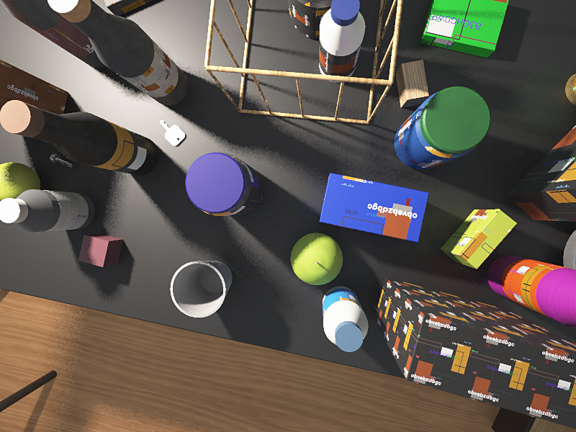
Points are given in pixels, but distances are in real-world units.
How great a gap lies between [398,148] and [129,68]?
1.160ft

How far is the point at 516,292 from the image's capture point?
0.443 metres

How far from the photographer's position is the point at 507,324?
39.7 cm

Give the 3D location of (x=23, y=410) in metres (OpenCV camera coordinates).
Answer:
(-0.980, 0.721, 1.338)

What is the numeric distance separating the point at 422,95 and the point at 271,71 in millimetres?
228

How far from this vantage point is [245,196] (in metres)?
0.431

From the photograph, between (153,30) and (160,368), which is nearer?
(153,30)

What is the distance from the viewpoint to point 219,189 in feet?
1.362

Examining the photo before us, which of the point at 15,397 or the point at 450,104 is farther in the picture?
the point at 15,397

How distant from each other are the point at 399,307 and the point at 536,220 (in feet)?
0.855

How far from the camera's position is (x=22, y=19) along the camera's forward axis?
0.423 meters

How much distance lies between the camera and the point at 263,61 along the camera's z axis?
0.539 meters

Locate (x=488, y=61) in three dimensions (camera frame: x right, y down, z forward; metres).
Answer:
(0.285, -0.219, 0.513)

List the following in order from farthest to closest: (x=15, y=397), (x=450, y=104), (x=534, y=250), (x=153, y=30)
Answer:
(x=15, y=397), (x=153, y=30), (x=534, y=250), (x=450, y=104)

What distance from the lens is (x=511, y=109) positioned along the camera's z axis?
1.678 ft

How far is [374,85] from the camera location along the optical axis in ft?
1.674

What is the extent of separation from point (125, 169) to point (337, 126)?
1.001 ft

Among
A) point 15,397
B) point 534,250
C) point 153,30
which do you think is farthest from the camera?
point 15,397

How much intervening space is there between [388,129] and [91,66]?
466 mm

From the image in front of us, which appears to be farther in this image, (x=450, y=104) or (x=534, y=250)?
(x=534, y=250)

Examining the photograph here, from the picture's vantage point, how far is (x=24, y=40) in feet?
1.870

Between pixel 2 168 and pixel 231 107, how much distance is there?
0.339m

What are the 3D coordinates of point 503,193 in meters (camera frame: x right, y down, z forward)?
(0.307, -0.032, 0.514)
